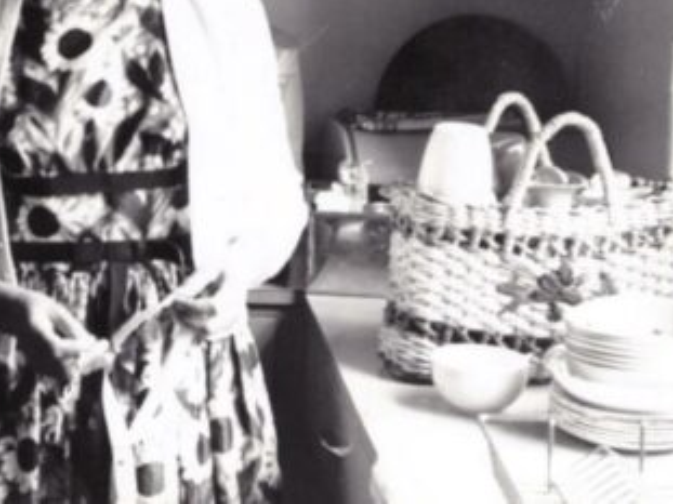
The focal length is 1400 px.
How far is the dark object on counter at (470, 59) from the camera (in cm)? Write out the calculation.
Endpoints: (376, 88), (569, 90)
Physical size: about 33.7 cm
Size in pixels = sqrt((569 - 376)^2 + (90 - 88)^2) = 193 px
Distance = focal length * physical size / size in pixels = 1400 * 33.7 / 193 = 244.5 cm
